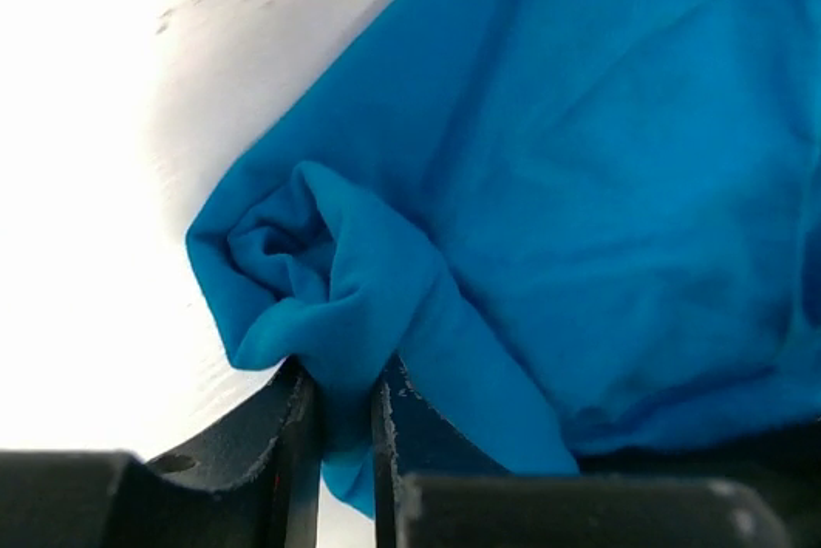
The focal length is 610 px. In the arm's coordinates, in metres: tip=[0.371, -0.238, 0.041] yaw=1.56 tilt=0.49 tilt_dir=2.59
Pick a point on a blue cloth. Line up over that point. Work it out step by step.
Blue cloth: at (575, 181)
Spot straight below the gripper: (335, 313)
Error right in the picture: about 0.069 m
Error up in the picture: about 0.033 m
Picture right, in the arm's axes = (cos(yaw), sin(yaw)) = (cos(1.56), sin(1.56)) = (0.011, 1.000)
Picture up, in the arm's axes = (-sin(yaw), cos(yaw)) = (-1.000, 0.011)
Move = error right * picture right + error up * picture up = 0.069 * (0.011, 1.000) + 0.033 * (-1.000, 0.011) = (-0.032, 0.069) m
Target = tip + move = (0.371, -0.238) + (-0.032, 0.069) = (0.339, -0.169) m
Length of the move = sqrt((-0.032)^2 + 0.069^2) = 0.076 m
Lined up before the move (within 0.02 m)? 0.076 >= 0.02, so no
